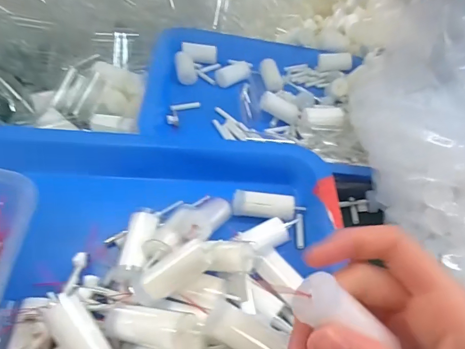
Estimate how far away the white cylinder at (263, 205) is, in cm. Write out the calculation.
Opposite edges: (231, 201), (295, 209)
True size ~ 5.1 cm
Size in pixels = sqrt((295 - 231)**2 + (209 - 201)**2) = 64 px
Focal length ~ 380 px
Depth = focal length * true size / size in pixels = 380 * 5.1 / 64 = 30.3 cm
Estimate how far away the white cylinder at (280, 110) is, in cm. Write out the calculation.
Opposite edges: (260, 98), (299, 118)
True size ~ 4.7 cm
Size in pixels = sqrt((299 - 260)**2 + (118 - 98)**2) = 44 px
Depth = focal length * true size / size in pixels = 380 * 4.7 / 44 = 40.6 cm
